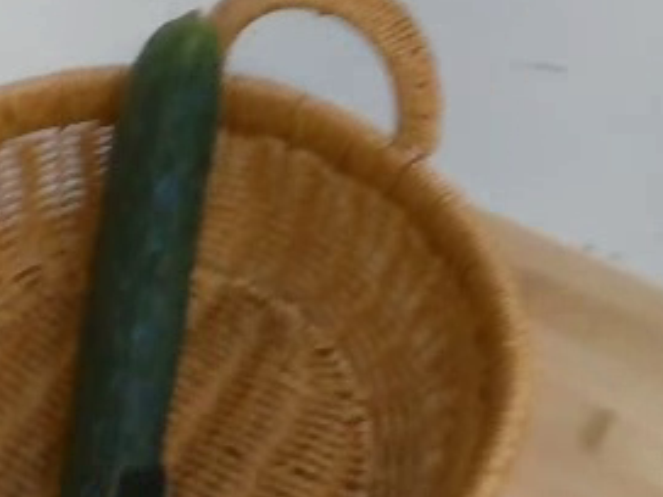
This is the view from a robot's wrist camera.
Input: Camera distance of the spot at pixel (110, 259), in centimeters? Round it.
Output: 51cm.
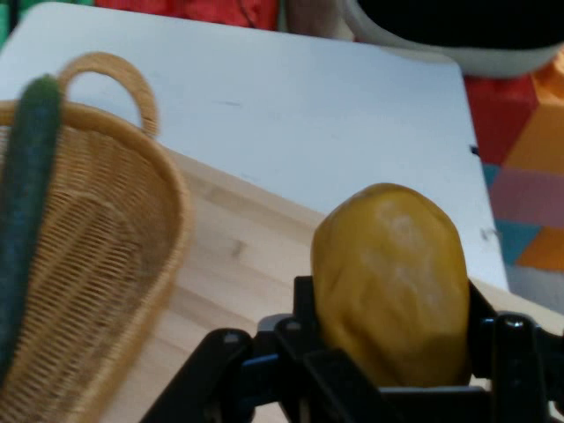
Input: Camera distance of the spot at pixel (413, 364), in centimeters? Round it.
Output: 15cm.
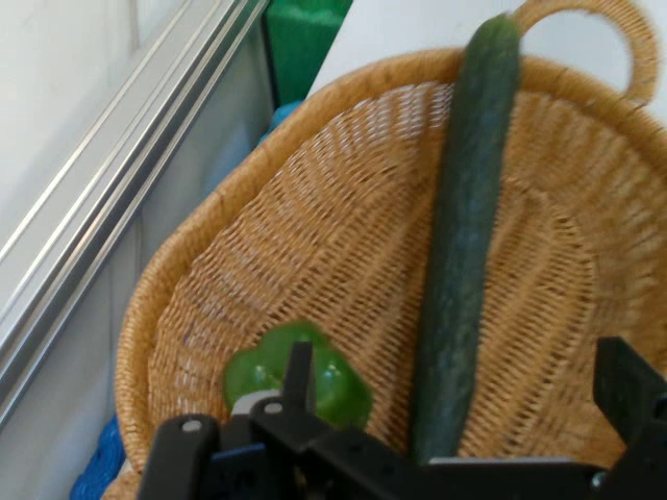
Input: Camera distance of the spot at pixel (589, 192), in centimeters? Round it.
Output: 43cm.
